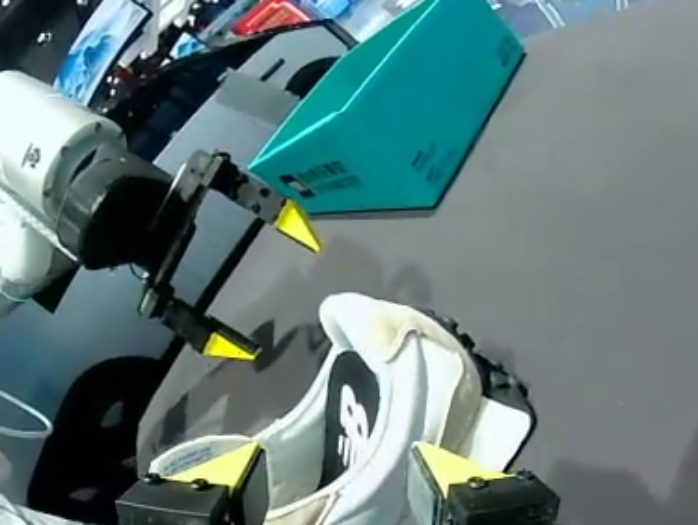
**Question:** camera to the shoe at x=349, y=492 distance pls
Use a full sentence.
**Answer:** From the viewpoint of this photo, the shoe at x=349, y=492 is 5.6 inches away.

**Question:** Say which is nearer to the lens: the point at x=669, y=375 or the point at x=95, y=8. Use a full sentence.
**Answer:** In the comparison between the point at x=669, y=375 and the point at x=95, y=8, the closer to the camera is the point at x=669, y=375.

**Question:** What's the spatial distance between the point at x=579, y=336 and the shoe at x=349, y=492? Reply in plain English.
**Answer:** Straight-line distance, the point at x=579, y=336 to the shoe at x=349, y=492: 6.1 inches.

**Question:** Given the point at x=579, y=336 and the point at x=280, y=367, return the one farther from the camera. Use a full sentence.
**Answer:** When the point at x=579, y=336 and the point at x=280, y=367 are compared by camera distance, the farther is the point at x=280, y=367.

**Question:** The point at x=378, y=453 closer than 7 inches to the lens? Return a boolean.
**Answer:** True

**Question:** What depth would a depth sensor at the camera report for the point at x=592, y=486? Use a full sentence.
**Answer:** In this image, the depth of the point at x=592, y=486 is roughly 5.5 inches.

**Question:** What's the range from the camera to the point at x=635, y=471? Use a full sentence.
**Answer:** Along the camera's viewing axis, the point at x=635, y=471 is 5.0 inches out.

